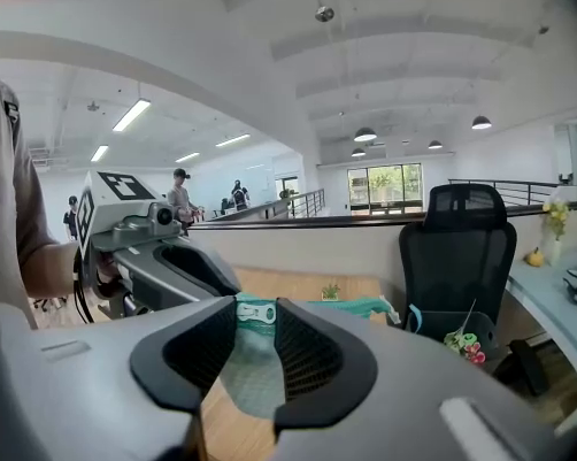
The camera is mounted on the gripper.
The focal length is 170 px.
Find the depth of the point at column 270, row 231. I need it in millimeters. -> I'd estimate 932 millimeters.
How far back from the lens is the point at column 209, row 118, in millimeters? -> Its depth is about 3988 millimeters.
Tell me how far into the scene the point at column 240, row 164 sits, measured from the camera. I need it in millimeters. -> The point at column 240, row 164 sits about 5605 millimeters away.
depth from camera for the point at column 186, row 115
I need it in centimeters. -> It's roughly 343.8 centimeters from the lens.
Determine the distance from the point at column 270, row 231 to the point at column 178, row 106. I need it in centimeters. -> Close to 422.3 centimeters.
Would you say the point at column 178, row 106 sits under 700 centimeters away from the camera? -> Yes.
